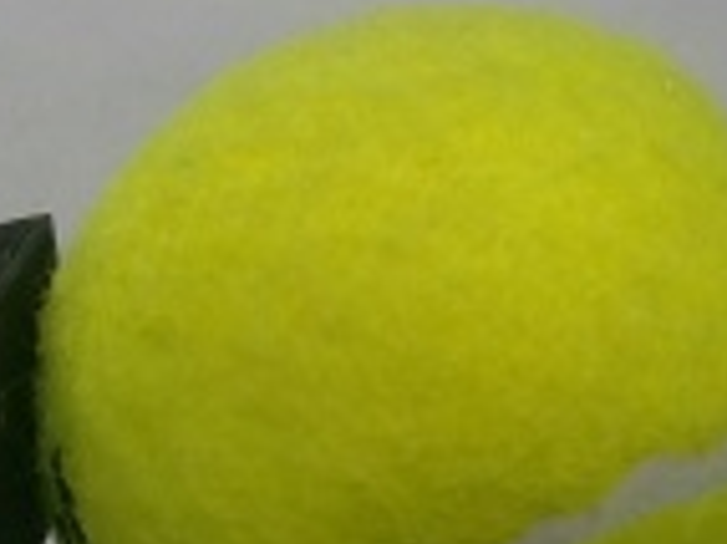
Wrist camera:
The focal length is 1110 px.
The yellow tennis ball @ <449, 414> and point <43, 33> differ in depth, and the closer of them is the yellow tennis ball @ <449, 414>.
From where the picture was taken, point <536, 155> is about 0.06 meters away.
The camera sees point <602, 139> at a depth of 0.06 meters.
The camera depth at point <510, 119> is 0.06 meters.
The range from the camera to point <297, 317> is 0.06 meters.
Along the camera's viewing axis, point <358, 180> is 0.06 meters out.
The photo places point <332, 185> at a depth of 0.06 meters.
